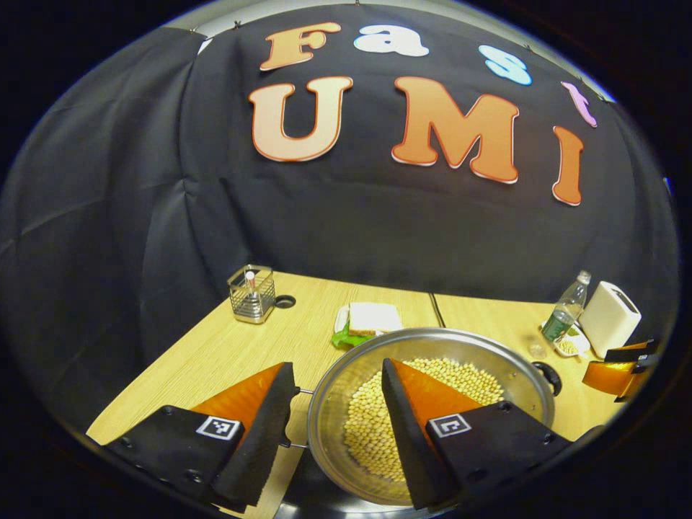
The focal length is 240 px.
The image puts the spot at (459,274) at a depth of 0.61 meters.
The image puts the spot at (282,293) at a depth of 0.59 meters.
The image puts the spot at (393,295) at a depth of 0.63 meters.
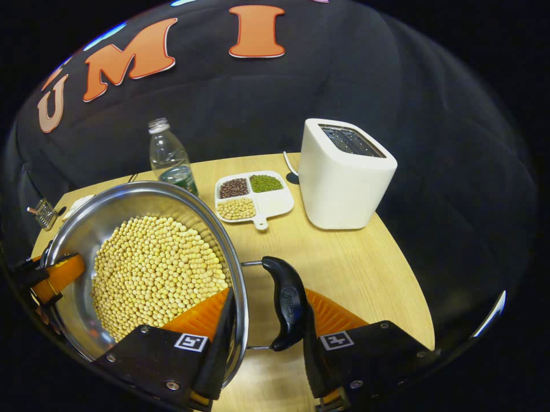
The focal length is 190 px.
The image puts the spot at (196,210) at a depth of 0.15 meters.
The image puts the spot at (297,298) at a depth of 0.10 meters.
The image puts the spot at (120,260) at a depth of 0.16 meters.
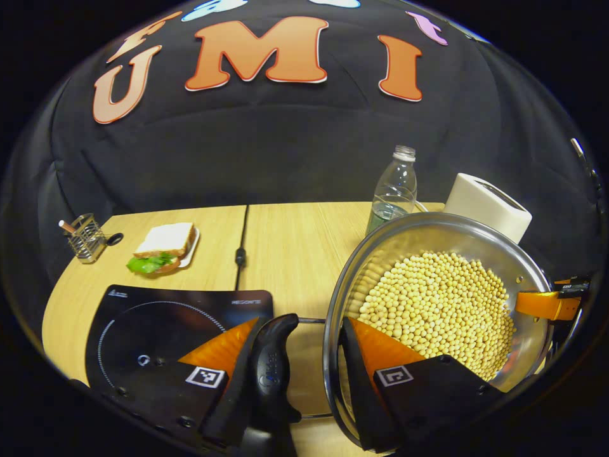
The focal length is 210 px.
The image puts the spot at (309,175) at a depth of 0.52 meters.
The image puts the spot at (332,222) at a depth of 0.48 meters.
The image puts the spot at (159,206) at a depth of 0.50 meters.
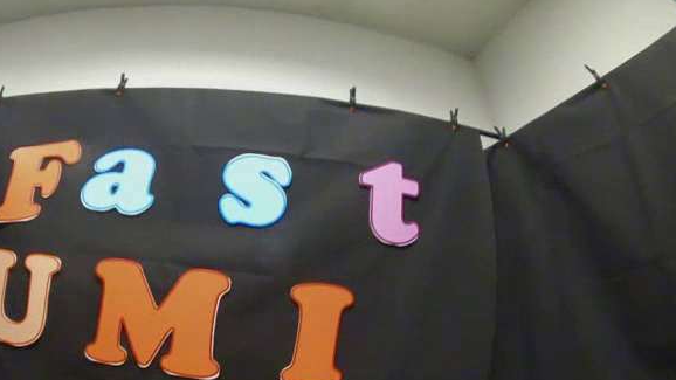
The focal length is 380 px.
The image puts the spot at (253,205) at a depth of 0.93 meters.
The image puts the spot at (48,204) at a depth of 0.79 meters.
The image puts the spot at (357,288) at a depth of 0.90 meters.
